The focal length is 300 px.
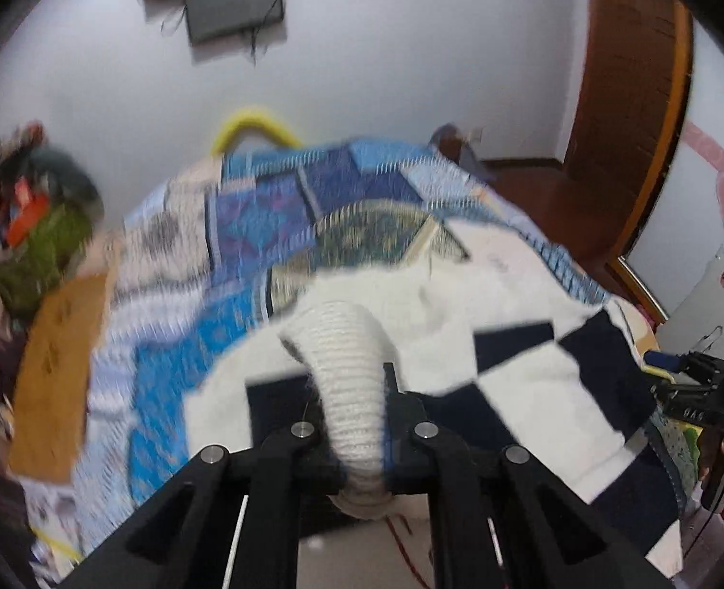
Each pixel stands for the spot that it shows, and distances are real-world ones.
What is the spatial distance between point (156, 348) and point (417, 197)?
0.52 meters

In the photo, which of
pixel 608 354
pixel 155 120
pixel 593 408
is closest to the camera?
pixel 593 408

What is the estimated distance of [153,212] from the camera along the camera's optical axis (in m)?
0.51

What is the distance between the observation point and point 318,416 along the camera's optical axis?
0.09m

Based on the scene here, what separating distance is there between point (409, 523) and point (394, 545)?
0.76 inches

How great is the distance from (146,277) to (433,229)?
49.6 cm

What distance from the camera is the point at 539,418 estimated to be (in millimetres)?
192

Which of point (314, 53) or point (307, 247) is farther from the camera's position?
point (314, 53)

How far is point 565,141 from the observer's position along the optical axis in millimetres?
1613

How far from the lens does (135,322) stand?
37.4cm

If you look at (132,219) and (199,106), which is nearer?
(132,219)

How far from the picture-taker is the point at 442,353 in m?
0.24

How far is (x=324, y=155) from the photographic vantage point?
62.0 centimetres

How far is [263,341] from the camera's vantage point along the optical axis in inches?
10.43

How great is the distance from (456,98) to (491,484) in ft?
5.77

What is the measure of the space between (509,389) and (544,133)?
2238 millimetres

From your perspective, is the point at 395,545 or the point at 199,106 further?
the point at 199,106

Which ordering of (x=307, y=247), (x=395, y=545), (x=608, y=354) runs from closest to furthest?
1. (x=395, y=545)
2. (x=608, y=354)
3. (x=307, y=247)

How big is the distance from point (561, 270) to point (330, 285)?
0.29m

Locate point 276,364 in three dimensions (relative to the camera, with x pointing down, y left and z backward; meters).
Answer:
(0.062, 0.077, -0.250)

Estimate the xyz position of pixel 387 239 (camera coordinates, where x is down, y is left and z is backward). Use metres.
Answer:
(-0.069, -0.032, -0.363)

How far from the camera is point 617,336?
23.1cm

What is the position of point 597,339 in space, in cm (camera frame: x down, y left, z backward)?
(4.6, -24.6, -23.3)
